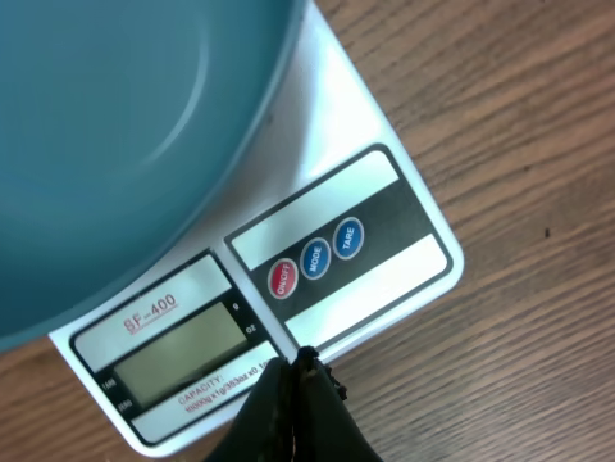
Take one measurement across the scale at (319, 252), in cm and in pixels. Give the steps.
Real size ≈ 15.1 cm
Edge pixels: (58, 347), (396, 136)
Apparent size = √((396 - 58)² + (347 - 136)²) = 398 px
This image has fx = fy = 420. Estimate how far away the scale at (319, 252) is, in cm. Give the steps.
Distance from the camera = focal length · real size / apparent size = 420 · 15.1 / 398 = 15.9 cm
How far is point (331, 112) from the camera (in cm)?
14.9
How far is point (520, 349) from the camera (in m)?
0.170
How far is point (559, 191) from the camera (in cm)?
16.7
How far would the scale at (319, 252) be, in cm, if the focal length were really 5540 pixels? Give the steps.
Distance from the camera = focal length · real size / apparent size = 5540 · 15.1 / 398 = 210.2 cm
